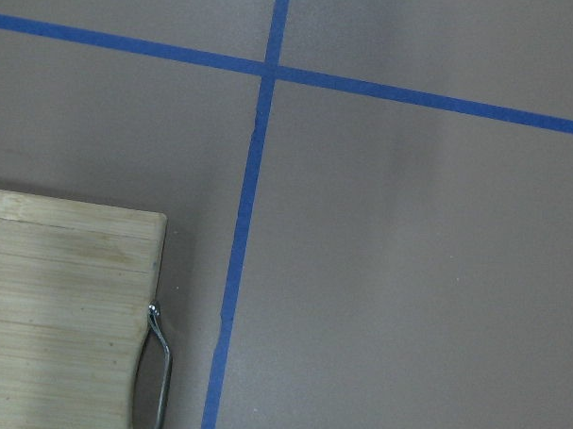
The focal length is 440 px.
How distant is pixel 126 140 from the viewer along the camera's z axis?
12.54 inches

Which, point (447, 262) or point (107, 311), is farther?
point (447, 262)

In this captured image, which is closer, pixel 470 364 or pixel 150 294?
pixel 150 294

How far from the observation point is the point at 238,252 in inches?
12.75

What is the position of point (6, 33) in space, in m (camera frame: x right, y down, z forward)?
(-0.202, -0.130, 0.314)

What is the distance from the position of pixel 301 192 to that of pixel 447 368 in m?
0.17

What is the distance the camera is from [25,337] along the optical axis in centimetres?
29.8

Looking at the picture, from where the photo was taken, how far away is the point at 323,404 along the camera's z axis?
327 mm

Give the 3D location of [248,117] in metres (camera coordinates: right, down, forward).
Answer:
(-0.028, -0.072, 0.324)

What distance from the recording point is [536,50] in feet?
1.11

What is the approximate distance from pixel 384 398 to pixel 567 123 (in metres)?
0.26

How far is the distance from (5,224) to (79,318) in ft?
0.27

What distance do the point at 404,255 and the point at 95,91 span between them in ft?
0.85

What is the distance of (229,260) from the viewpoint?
0.32 meters

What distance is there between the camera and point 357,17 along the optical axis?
1.082 ft

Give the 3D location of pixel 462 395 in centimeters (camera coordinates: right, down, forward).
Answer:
(13.4, 13.9, 33.4)

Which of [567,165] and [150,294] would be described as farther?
[567,165]

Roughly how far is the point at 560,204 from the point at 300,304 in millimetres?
218

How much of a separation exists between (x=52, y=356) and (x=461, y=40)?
37.7 cm

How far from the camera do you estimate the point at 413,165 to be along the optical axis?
332 mm

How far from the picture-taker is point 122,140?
1.044 ft
